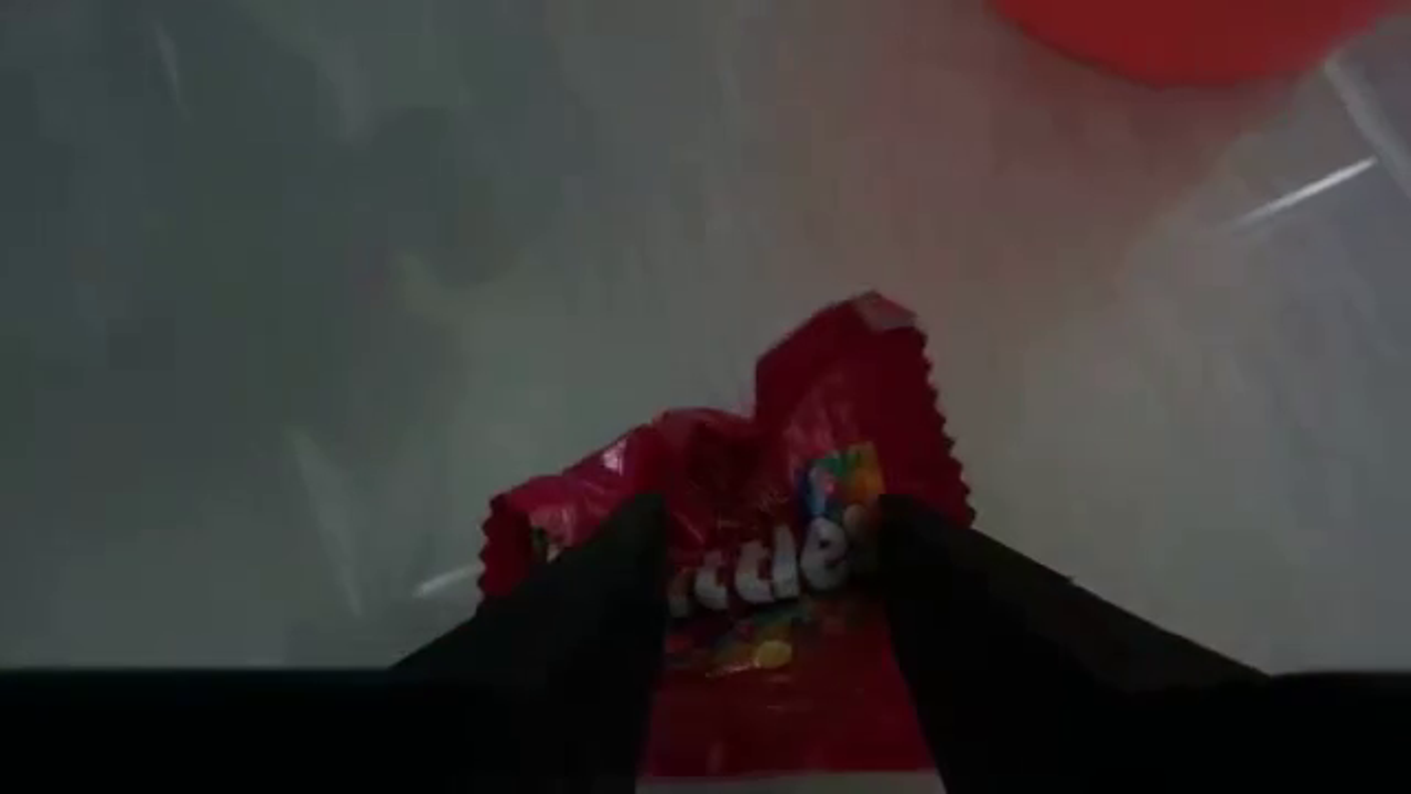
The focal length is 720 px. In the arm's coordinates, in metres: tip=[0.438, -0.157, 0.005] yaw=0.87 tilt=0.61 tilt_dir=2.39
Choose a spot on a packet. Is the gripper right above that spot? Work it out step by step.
Packet: pixel (838, 398)
Spot straight below the gripper: (782, 523)
Offset right in the picture ~ 0.009 m
Offset up in the picture ~ 0.018 m
Picture right, in the arm's axes = (cos(yaw), sin(yaw)) = (cos(0.87), sin(0.87)) = (0.645, 0.764)
Picture up, in the arm's axes = (-sin(yaw), cos(yaw)) = (-0.764, 0.645)
Move = offset right * picture right + offset up * picture up = 0.009 * (0.645, 0.764) + 0.018 * (-0.764, 0.645) = (-0.008, 0.018) m
New position = tip + move = (0.438, -0.157) + (-0.008, 0.018) = (0.430, -0.139) m
Distance to move = sqrt((-0.008)**2 + 0.018**2) = 0.01970 m
Lined up (within 0.02 m)? 0.01970 < 0.02, so yes
